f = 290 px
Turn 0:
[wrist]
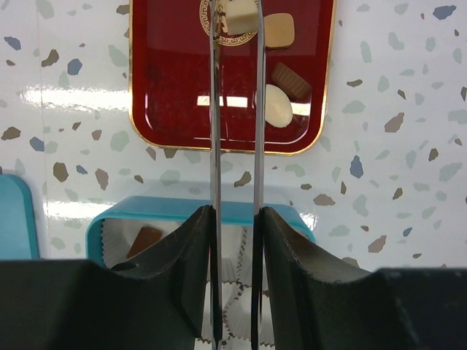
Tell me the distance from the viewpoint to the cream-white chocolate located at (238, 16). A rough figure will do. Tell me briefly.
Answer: It's about 23cm away.
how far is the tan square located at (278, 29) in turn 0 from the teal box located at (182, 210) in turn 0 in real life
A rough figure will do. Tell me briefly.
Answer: Straight line: 17cm.
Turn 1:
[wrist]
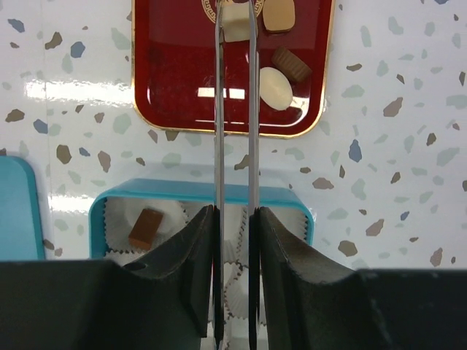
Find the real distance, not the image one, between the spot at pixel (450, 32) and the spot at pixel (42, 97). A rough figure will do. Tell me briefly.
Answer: They're about 38cm apart.
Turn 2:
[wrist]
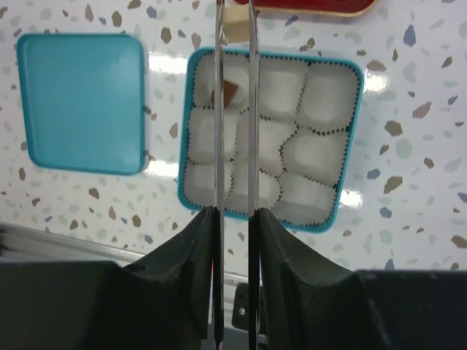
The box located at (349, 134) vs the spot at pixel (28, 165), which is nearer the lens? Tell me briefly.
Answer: The box located at (349, 134), by the look of it.
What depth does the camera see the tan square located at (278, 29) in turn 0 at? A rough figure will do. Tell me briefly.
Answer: About 24cm from the camera.
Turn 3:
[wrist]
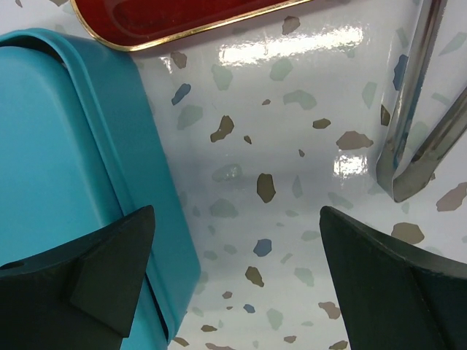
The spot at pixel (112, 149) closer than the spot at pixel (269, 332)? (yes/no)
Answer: Yes
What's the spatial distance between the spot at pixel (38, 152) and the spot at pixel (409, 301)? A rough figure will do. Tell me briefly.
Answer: I get 15cm.
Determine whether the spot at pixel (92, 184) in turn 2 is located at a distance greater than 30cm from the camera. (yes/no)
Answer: Yes
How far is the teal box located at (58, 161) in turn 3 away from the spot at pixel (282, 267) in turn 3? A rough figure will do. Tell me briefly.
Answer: Roughly 16cm.
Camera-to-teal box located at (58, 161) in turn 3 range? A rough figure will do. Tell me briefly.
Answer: It's roughly 13cm from the lens.
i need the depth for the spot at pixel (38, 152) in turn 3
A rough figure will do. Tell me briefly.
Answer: 13cm or so.
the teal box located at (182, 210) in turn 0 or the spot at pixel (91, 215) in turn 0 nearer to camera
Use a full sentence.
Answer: The teal box located at (182, 210) in turn 0 is nearer the lens.
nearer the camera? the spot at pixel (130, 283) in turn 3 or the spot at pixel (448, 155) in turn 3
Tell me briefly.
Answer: The spot at pixel (130, 283) in turn 3 is closest.
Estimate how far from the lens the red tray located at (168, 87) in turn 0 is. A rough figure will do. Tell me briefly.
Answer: Approximately 26cm.
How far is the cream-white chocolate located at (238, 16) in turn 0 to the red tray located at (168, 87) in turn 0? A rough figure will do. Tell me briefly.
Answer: 9cm or so.
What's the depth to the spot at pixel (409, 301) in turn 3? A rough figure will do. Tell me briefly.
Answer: 7cm, roughly.
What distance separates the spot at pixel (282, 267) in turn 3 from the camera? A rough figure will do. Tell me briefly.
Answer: It's roughly 21cm from the lens.
